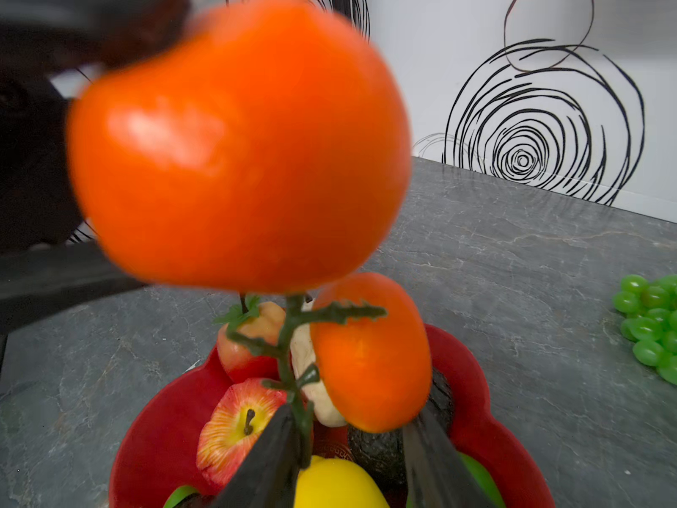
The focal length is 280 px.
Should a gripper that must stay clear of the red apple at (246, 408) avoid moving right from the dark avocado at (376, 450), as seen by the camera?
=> no
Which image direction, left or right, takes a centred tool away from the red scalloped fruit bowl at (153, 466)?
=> right
